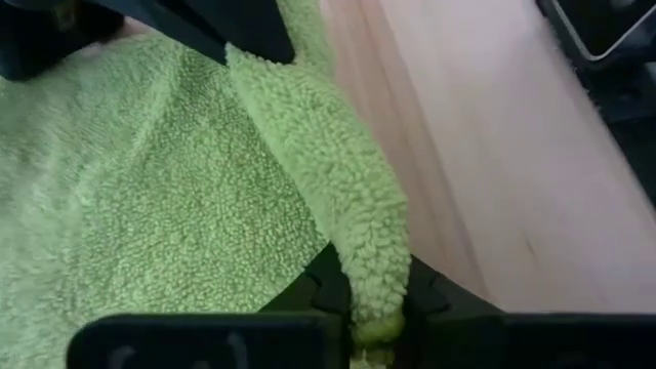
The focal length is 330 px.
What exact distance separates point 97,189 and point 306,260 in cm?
9.1

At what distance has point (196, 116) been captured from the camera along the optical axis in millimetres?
139

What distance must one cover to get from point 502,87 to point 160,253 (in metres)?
0.15

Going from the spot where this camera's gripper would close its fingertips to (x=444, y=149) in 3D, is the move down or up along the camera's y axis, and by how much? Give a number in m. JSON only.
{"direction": "up", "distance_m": 0.034}

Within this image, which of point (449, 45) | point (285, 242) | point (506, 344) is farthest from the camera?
point (449, 45)

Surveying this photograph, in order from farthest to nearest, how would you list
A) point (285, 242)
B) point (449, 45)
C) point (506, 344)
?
point (449, 45) > point (285, 242) > point (506, 344)

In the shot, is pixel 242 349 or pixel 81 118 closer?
pixel 242 349

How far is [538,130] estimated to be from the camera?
12.9cm

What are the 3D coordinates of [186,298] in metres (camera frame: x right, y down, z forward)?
(-0.051, 0.039, 0.116)

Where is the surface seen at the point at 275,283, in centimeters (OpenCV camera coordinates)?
(-1.9, 3.2, 11.4)

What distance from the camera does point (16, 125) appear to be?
5.91 inches

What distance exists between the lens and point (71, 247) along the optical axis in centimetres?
12.7

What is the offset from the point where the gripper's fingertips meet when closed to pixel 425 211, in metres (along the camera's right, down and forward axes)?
(0.025, -0.011, 0.012)

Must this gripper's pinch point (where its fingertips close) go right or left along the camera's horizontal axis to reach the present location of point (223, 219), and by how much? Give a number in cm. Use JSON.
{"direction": "left", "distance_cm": 5.0}

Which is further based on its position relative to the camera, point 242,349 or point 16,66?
point 16,66

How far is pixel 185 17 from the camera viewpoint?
0.11 metres

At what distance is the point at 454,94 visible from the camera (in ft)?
0.45

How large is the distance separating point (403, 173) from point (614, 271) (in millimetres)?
76

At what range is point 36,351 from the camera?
116mm

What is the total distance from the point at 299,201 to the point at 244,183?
23mm

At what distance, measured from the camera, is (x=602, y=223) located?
114 mm

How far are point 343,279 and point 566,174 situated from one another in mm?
101

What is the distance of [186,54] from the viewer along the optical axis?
14.8 centimetres

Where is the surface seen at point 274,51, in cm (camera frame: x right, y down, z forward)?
(-1.7, -4.1, 10.0)

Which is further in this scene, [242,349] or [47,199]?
[47,199]

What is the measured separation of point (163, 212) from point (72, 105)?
2.98 inches

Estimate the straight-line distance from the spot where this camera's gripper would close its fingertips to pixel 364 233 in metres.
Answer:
0.03
